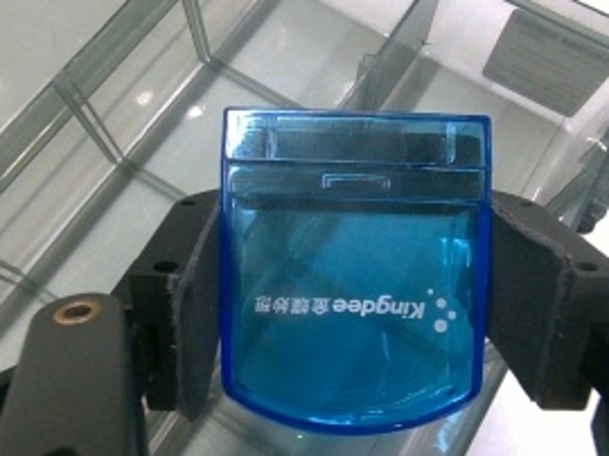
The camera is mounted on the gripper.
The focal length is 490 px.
Would the small translucent blue plastic box seen at (355, 188) go between two walls 3 centimeters apart?
no
